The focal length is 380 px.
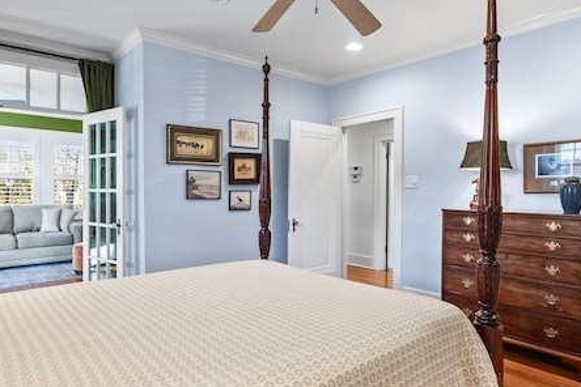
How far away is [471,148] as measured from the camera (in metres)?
3.17

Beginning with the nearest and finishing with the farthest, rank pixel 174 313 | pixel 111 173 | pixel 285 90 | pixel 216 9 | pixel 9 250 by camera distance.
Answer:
1. pixel 174 313
2. pixel 216 9
3. pixel 111 173
4. pixel 285 90
5. pixel 9 250

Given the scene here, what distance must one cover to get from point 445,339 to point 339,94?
3886 mm

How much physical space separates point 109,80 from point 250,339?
3.74 m

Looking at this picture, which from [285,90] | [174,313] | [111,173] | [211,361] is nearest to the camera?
[211,361]

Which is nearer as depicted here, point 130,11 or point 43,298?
point 43,298

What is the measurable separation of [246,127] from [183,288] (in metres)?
2.69

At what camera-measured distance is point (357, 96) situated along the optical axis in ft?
15.0

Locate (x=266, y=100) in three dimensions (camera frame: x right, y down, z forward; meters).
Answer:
(-0.17, -0.68, 2.76)

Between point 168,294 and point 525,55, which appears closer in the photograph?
point 168,294

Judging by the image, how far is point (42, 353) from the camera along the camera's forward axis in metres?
1.06

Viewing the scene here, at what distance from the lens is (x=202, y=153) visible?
152 inches

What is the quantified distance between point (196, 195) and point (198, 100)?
0.96 meters

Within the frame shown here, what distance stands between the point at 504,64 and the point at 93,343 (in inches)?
142

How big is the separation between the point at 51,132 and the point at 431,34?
6926 mm

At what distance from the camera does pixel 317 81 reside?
4.82 m

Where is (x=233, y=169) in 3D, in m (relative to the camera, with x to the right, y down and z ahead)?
(-0.61, -0.26, 4.10)

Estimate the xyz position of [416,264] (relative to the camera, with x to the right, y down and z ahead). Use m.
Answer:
(1.31, 0.74, 3.90)

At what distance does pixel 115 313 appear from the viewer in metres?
1.42

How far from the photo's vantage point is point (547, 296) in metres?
2.57

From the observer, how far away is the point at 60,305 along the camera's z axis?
153 centimetres

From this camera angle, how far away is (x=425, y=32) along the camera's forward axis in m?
3.38

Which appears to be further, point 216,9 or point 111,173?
point 111,173
